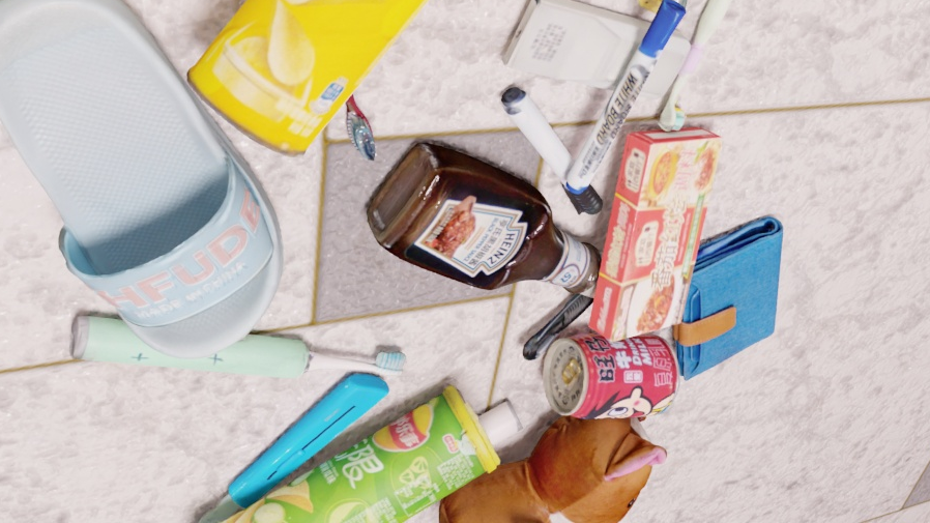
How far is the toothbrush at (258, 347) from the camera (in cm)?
62.3
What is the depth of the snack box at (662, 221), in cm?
68.3
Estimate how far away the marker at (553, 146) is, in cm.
63.8
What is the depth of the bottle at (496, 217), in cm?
64.7
